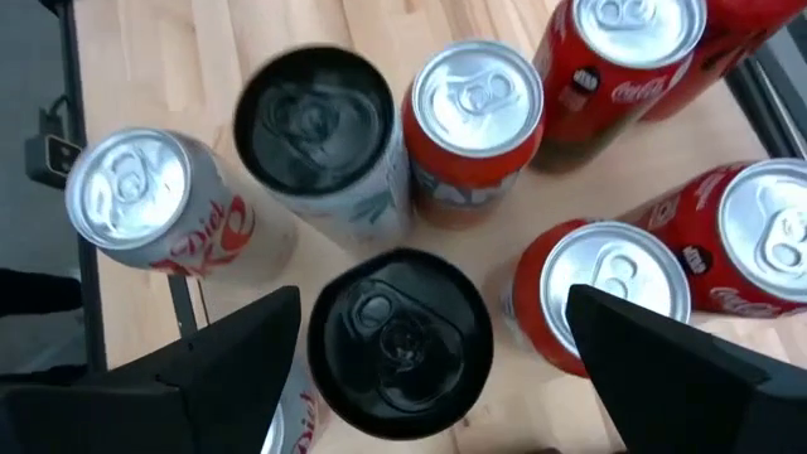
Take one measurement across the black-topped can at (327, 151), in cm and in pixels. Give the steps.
Physical size ≈ 5.2 cm
Endpoints: (249, 169), (401, 134)
Size in pixels = sqrt((401 - 249)^2 + (169 - 134)^2) = 156 px
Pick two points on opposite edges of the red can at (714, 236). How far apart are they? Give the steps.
Physical size ≈ 5.8 cm
Endpoints: (714, 169), (714, 310)
Size in pixels = 310 - 169 = 141 px
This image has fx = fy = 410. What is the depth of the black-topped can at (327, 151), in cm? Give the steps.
Distance = focal length * physical size / size in pixels = 410 * 5.2 / 156 = 13.7 cm
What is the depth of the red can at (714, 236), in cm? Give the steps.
Distance = focal length * physical size / size in pixels = 410 * 5.8 / 141 = 16.9 cm
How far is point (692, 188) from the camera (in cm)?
17.1
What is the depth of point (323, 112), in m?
0.138
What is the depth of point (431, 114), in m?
0.171
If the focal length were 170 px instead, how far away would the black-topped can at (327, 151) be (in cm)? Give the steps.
Distance = focal length * physical size / size in pixels = 170 * 5.2 / 156 = 5.7 cm
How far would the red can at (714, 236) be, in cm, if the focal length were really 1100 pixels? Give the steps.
Distance = focal length * physical size / size in pixels = 1100 * 5.8 / 141 = 45.2 cm
